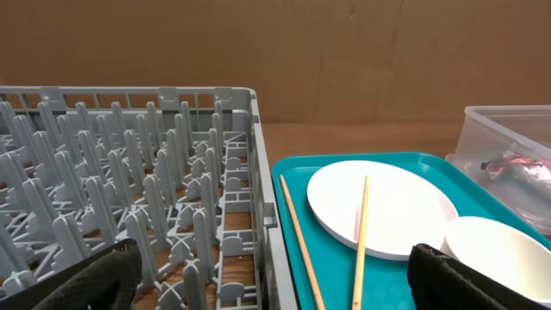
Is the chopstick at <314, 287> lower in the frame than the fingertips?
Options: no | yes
yes
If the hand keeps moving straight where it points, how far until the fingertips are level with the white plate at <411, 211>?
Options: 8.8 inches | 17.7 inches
8.8 inches
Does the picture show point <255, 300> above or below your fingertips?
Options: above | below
below
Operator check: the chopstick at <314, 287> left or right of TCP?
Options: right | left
right
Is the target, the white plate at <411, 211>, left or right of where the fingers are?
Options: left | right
right
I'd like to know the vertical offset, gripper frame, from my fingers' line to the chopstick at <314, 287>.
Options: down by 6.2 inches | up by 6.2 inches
down by 6.2 inches
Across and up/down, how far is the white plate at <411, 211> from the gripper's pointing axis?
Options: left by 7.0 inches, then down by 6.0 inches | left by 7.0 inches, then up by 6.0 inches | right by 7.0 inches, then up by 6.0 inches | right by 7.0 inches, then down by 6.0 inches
right by 7.0 inches, then down by 6.0 inches
